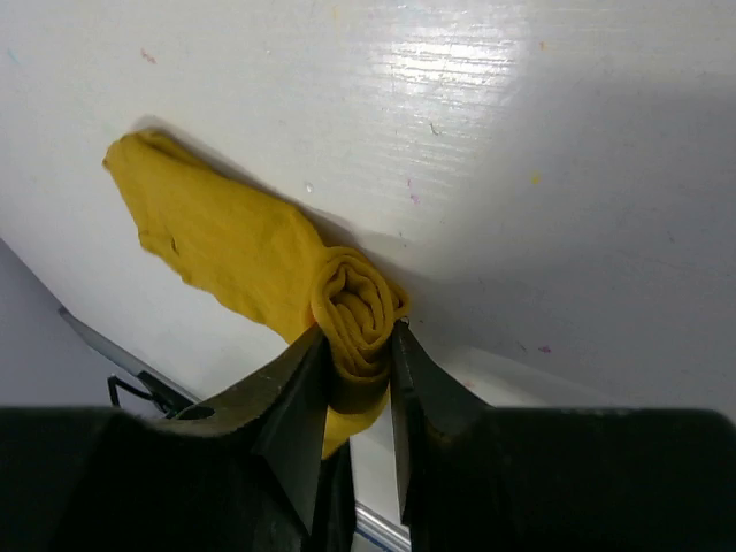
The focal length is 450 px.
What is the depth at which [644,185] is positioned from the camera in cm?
7.9

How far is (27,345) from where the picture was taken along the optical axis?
0.625 metres

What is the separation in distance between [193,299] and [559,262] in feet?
0.735

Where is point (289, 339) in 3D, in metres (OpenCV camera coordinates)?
(-0.037, 0.027, 0.188)

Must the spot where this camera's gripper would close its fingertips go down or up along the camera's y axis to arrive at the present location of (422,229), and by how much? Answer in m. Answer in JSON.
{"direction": "up", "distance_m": 0.030}

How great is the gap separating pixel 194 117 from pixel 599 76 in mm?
117

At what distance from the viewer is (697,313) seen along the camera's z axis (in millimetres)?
90

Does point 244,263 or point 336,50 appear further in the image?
point 244,263

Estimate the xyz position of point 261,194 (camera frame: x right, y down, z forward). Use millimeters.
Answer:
(-38, -26, 146)

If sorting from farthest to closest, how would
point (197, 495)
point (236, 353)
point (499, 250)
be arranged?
1. point (236, 353)
2. point (499, 250)
3. point (197, 495)

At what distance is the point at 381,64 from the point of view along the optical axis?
9.2 cm

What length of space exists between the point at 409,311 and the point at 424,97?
2.84 inches

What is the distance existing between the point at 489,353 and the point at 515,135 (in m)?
0.073

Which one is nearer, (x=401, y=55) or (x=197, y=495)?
(x=197, y=495)

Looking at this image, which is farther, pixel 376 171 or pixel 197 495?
pixel 376 171

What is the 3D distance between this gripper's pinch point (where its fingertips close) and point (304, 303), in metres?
0.023

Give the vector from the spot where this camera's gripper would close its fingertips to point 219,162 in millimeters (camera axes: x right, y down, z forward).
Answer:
(-48, -55, 1)

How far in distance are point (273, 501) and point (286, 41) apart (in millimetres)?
93

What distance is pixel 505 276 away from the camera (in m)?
0.112

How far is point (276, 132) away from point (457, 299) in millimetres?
69

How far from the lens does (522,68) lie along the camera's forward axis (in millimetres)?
77

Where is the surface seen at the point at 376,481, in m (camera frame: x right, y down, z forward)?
(-0.001, 0.143, 0.310)

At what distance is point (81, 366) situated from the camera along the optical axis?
70.0 cm

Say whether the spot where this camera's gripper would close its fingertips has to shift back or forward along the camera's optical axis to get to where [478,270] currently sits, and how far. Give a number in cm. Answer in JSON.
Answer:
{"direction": "back", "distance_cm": 3.3}

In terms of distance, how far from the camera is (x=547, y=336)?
119 millimetres

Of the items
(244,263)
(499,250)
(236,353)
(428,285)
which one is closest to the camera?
(499,250)

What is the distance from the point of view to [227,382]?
1.192ft
